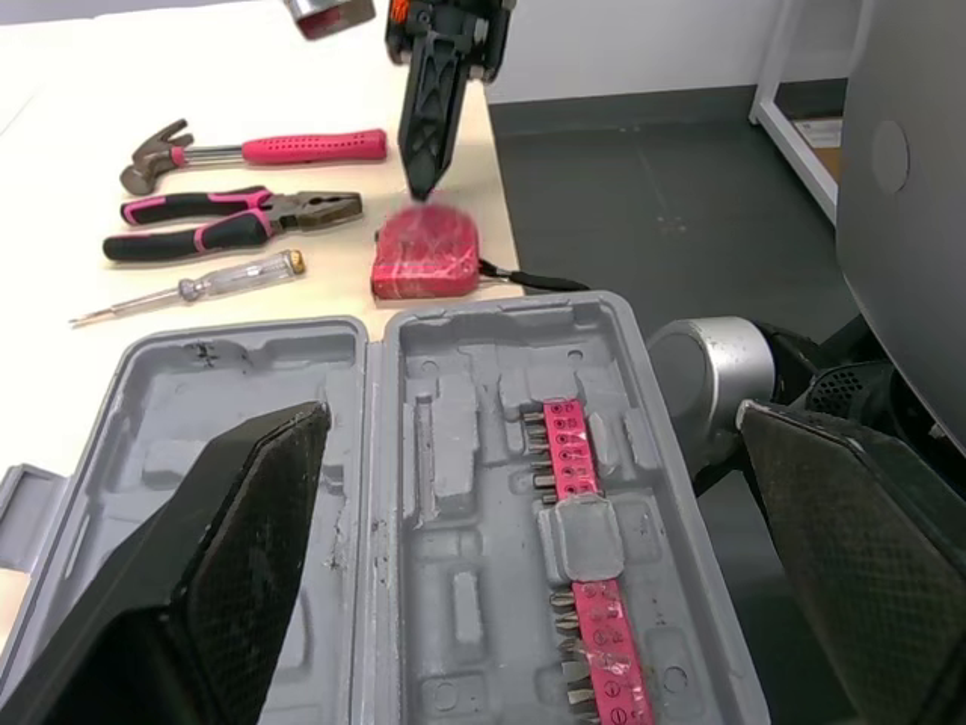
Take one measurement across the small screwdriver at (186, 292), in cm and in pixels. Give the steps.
Physical size ≈ 13.2 cm
Edges: (73, 324), (303, 260)
Size in the image = √((303 - 73)² + (324 - 260)²) = 239 px
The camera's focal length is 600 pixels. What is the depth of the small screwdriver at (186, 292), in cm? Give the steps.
Distance = focal length × physical size / size in the image = 600 × 13.2 / 239 = 33.1 cm
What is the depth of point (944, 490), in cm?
6.5
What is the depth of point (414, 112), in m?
0.31
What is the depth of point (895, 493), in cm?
6.5
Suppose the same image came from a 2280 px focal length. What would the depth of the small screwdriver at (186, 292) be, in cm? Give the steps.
Distance = focal length × physical size / size in the image = 2280 × 13.2 / 239 = 125.9 cm
